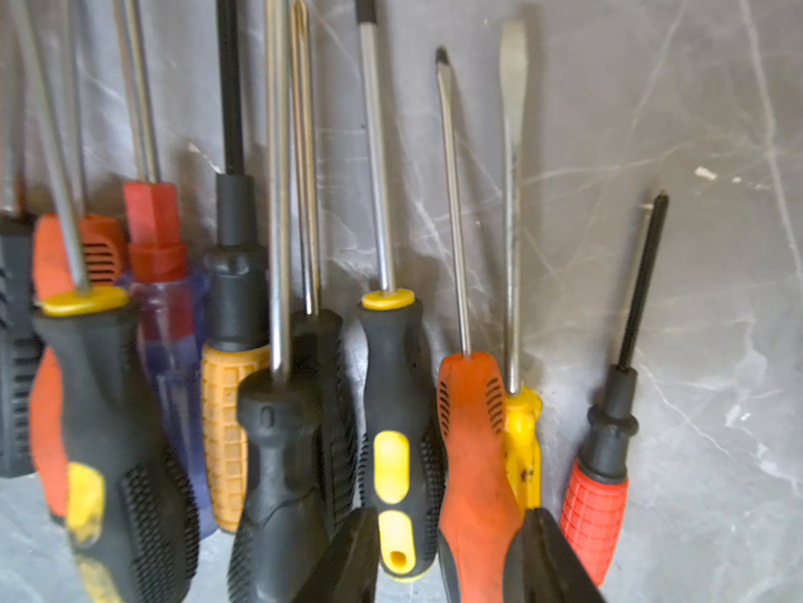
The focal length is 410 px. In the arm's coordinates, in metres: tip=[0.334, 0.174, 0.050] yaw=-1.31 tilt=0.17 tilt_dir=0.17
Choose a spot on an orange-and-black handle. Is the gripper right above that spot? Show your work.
Orange-and-black handle: at (479, 498)
Going straight down, the gripper lands at: (441, 455)
Error right in the image ~ 0.010 m
Error up in the image ~ -0.009 m
Image right, in the arm's axes = (cos(yaw), sin(yaw)) = (cos(-1.31), sin(-1.31)) = (0.258, -0.966)
Image up, in the arm's axes = (-sin(yaw), cos(yaw)) = (0.966, 0.258)
Move = error right * image right + error up * image up = 0.010 * (0.258, -0.966) + (-0.009) * (0.966, 0.258) = (-0.006, -0.012) m
Goal = tip + move = (0.334, 0.174) + (-0.006, -0.012) = (0.328, 0.162) m
Distance to move = sqrt((-0.006)**2 + (-0.012)**2) = 0.013 m
Lined up (within 0.02 m)? 0.013 < 0.02, so yes
